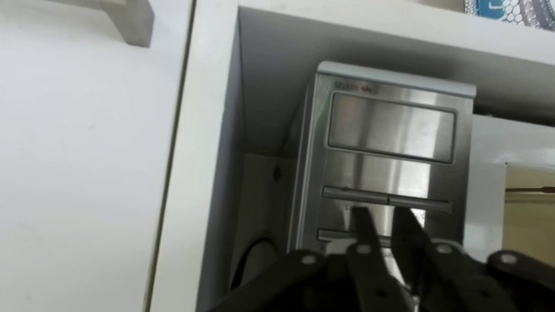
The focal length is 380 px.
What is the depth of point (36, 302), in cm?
15.8
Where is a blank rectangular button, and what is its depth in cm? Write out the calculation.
Position in the image: (341, 193)
Endpoints: (323, 191), (388, 199)
Size in pixels = sqrt((388 - 323)**2 + (199 - 191)**2) = 65 px
Real size ~ 3.3 cm
Distance = focal length * real size / size in pixels = 380 * 3.3 / 65 = 19.3 cm
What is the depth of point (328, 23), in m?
0.185
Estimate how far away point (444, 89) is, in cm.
20.2
